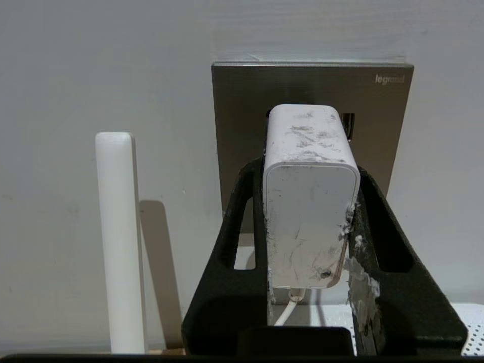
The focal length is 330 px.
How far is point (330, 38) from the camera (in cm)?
13.6
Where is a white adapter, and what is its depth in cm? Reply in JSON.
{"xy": [311, 174], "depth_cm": 9.8}
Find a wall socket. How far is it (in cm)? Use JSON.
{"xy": [363, 88], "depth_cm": 13.8}
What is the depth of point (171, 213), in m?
0.175
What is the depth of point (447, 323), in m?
0.067
